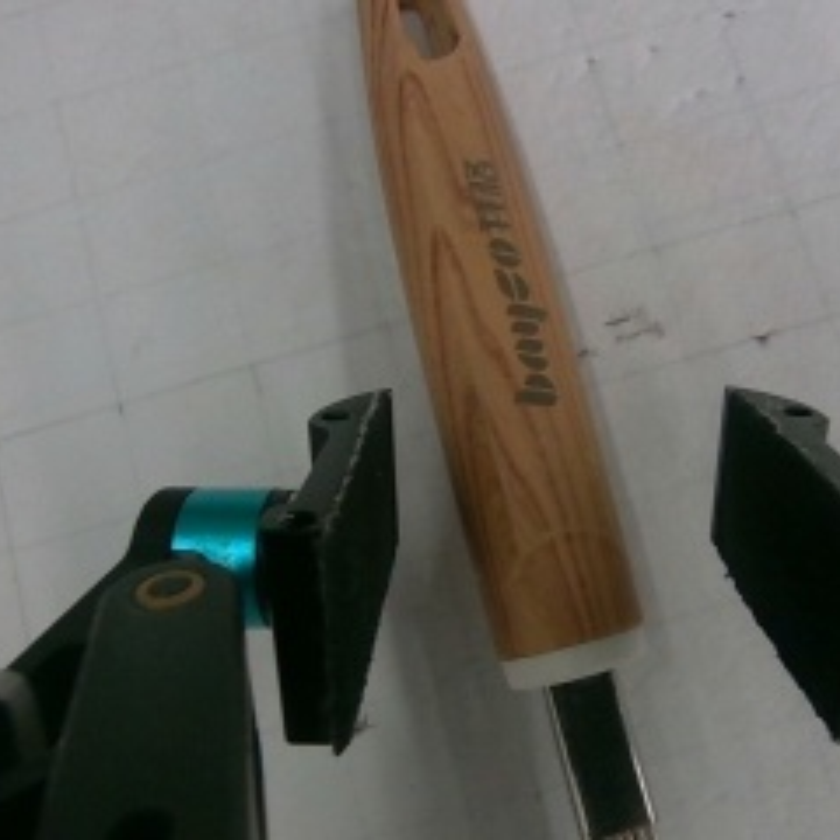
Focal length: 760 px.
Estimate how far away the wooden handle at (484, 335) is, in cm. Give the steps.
Actual span ≈ 2.1 cm
Edge pixels: (420, 352), (562, 316)
Apparent span = √((562 - 420)² + (352 - 316)²) = 146 px
Distance = focal length · actual span / apparent span = 760 · 2.1 / 146 = 10.9 cm
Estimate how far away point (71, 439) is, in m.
0.129
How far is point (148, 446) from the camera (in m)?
0.128
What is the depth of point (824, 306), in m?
0.124
